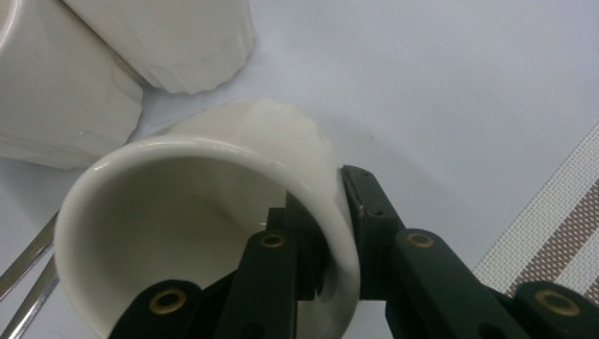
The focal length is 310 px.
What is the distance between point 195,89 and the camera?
142 mm

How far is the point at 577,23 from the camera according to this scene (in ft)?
0.50

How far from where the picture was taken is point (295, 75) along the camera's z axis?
0.15 meters

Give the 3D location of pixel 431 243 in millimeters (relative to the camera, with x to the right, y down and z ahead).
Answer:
(29, 16, 68)

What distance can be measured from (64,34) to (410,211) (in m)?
0.14

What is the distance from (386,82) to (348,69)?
0.77 inches

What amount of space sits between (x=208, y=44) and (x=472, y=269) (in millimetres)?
141

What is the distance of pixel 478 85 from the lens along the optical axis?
0.15 m

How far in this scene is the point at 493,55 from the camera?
15.0 centimetres

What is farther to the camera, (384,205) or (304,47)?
(304,47)

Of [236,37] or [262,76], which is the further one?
[262,76]

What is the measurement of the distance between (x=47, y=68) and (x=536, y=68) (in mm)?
200

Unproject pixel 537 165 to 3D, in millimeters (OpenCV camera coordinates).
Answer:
(107, -2, 137)

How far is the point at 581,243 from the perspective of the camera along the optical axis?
0.422ft

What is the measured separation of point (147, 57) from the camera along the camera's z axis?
116mm

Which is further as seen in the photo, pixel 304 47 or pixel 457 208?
pixel 304 47

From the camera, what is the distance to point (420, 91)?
147 mm
